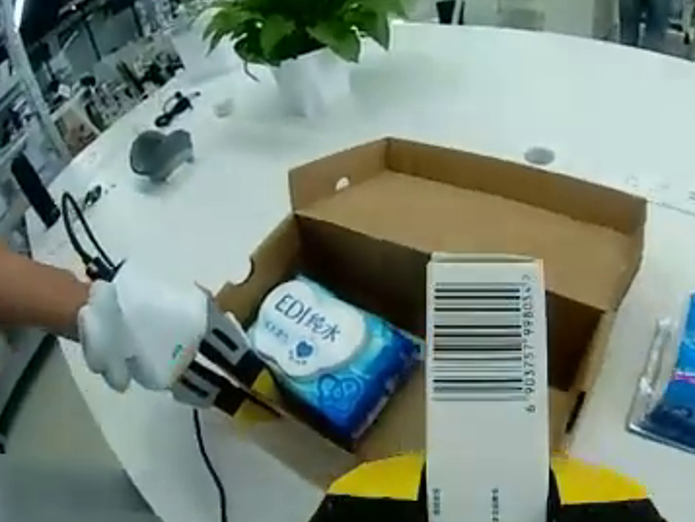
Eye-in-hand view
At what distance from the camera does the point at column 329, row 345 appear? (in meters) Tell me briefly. 0.305 m.
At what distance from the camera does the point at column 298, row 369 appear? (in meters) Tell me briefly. 0.300 m.
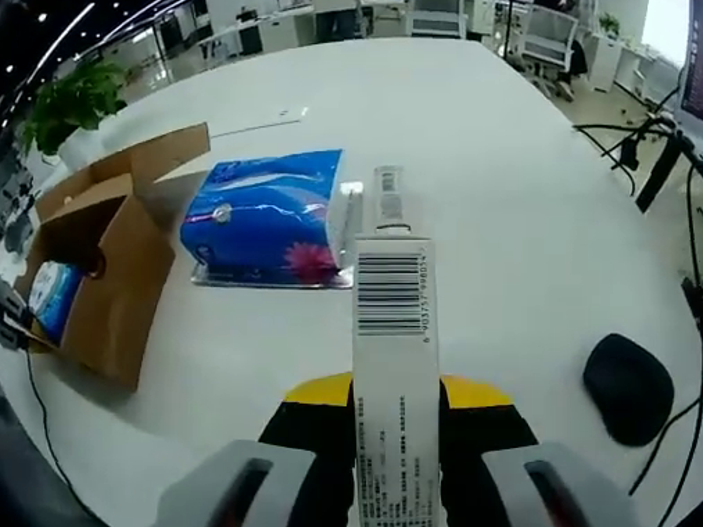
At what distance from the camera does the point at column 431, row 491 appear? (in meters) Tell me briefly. 0.073 m.
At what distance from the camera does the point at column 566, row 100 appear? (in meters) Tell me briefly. 1.956 m.
